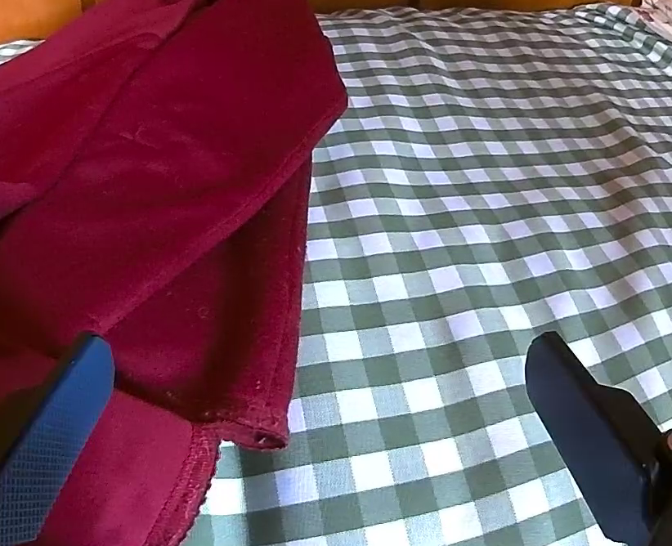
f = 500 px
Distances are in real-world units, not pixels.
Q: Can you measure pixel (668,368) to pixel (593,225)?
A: 0.112 meters.
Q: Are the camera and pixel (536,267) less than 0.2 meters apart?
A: No.
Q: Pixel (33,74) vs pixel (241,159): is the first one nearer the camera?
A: No.
